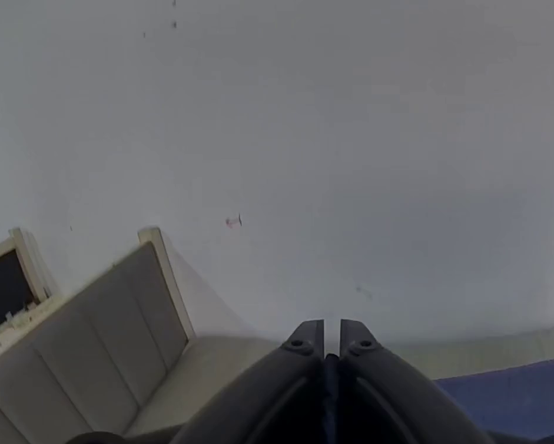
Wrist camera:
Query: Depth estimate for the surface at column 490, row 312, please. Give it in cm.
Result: 76.8 cm
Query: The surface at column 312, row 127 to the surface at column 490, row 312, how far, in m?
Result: 0.686 m
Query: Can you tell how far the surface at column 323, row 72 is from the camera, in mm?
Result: 688 mm
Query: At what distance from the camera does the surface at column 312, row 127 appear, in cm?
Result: 74.2 cm
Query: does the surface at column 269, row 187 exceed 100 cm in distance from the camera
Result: no
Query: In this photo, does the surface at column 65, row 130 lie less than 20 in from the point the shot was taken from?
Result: no
